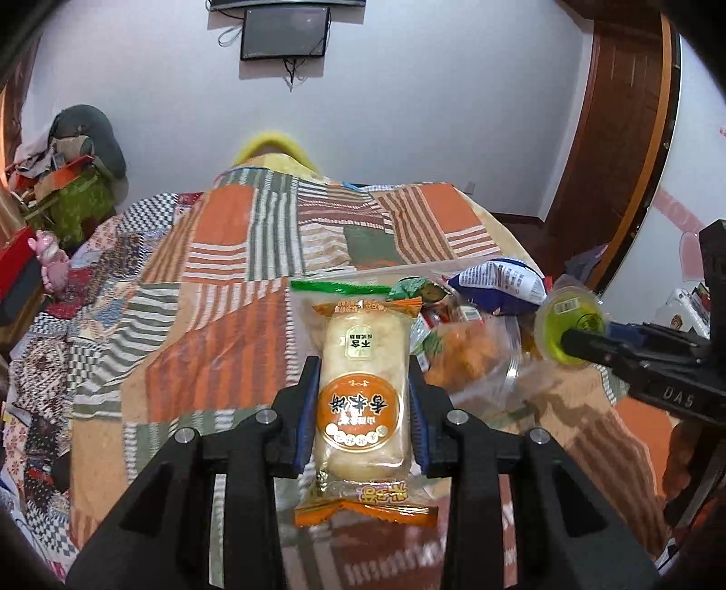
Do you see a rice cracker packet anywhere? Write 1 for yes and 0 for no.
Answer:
1
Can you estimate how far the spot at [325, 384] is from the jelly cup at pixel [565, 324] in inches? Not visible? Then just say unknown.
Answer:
around 6.1 in
